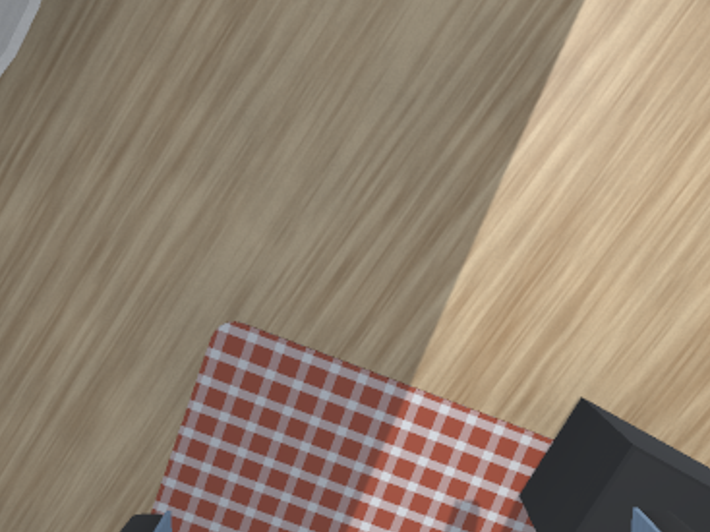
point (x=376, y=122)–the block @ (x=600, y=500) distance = 125 mm
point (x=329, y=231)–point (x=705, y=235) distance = 116 mm
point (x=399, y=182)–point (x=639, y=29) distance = 83 mm
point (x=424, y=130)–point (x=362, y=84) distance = 23 mm
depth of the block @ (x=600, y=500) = 159 mm
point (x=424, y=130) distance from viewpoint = 198 mm
